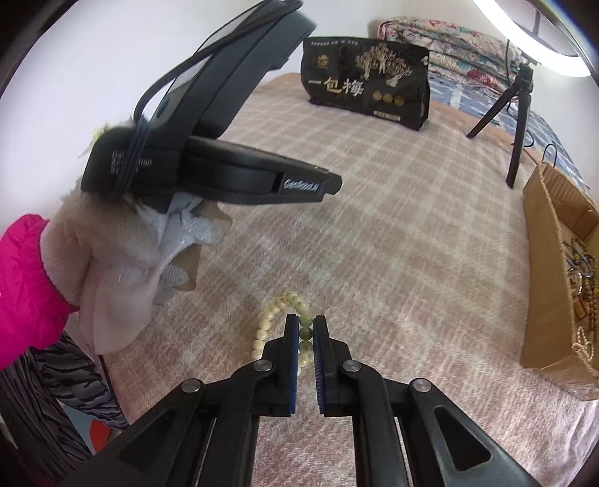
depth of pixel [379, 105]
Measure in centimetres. Close to 30.3cm.
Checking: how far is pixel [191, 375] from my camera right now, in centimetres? Maybe 14.6cm.
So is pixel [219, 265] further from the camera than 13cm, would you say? yes
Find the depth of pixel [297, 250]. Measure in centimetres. Roughly 19.4cm.
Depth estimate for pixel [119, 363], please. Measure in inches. Approximately 6.0in.
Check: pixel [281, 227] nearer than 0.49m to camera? yes
